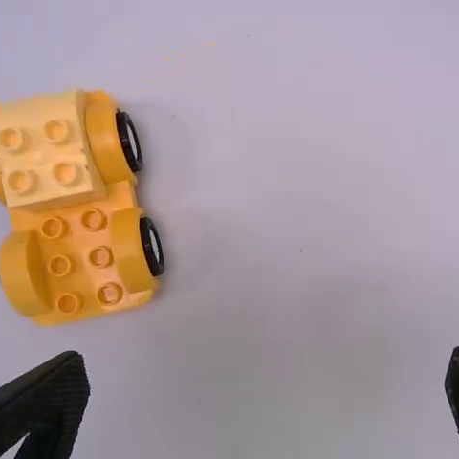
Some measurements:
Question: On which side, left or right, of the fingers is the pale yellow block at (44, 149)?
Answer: Looks like left.

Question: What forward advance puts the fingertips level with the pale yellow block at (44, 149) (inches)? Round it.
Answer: 3 in along the approach axis.

